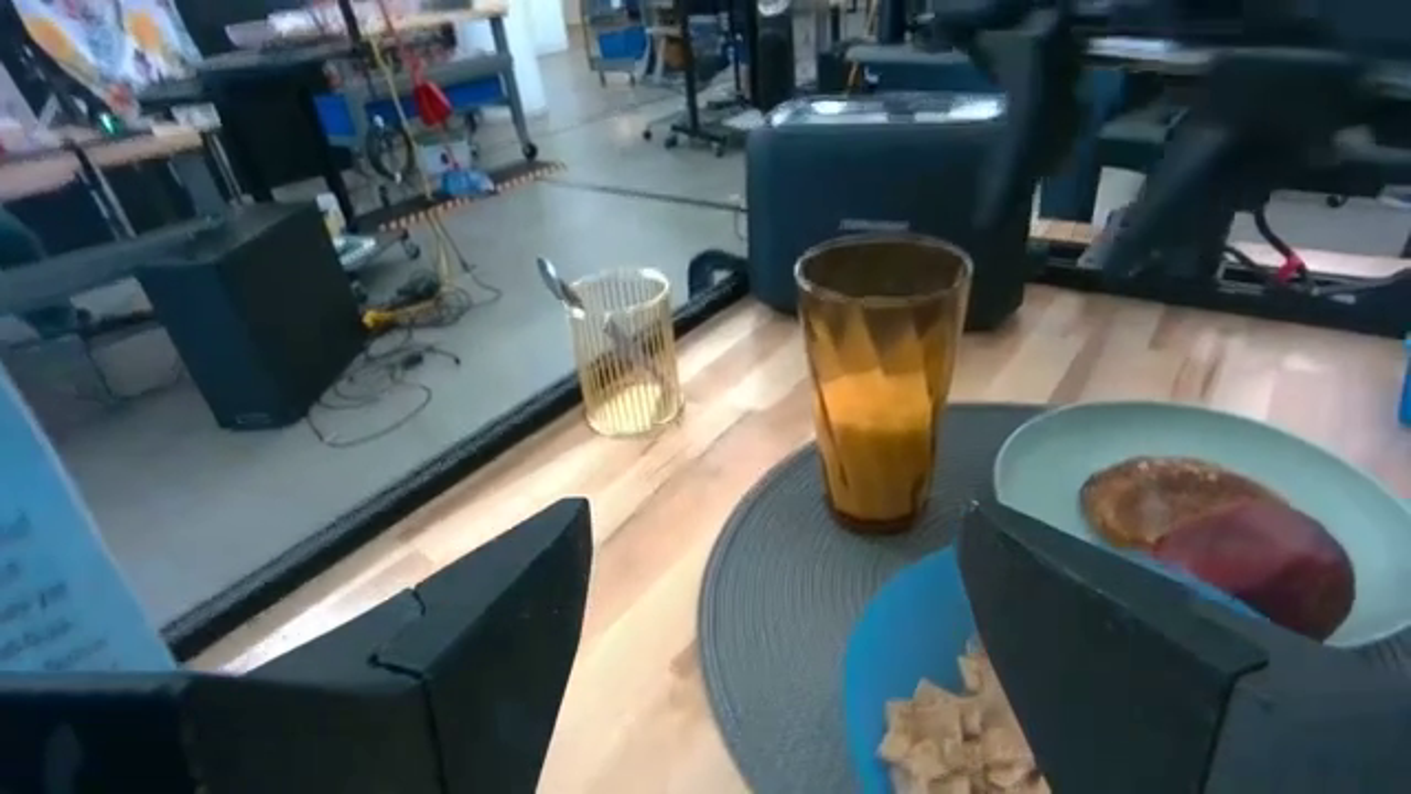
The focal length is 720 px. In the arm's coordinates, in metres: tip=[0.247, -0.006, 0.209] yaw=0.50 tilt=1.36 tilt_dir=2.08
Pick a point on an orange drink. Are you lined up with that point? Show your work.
Orange drink: at (882, 382)
Spot straight below the gripper: below the image
Gap right in the image: about 0.073 m
Gap up in the image: about 0.235 m
Image right, in the arm's axes = (cos(yaw), sin(yaw)) = (cos(0.50), sin(0.50)) = (0.878, 0.479)
Image up, in the arm's axes = (-sin(yaw), cos(yaw)) = (-0.479, 0.878)
Move = gap right * image right + gap up * image up = 0.073 * (0.878, 0.479) + 0.235 * (-0.479, 0.878) = (-0.048, 0.241) m
Goal = tip + move = (0.247, -0.006) + (-0.048, 0.241) = (0.199, 0.235) m
Length of the move = sqrt((-0.048)^2 + 0.241^2) = 0.246 m
Lined up (within 0.02 m)? 0.246 >= 0.02, so no
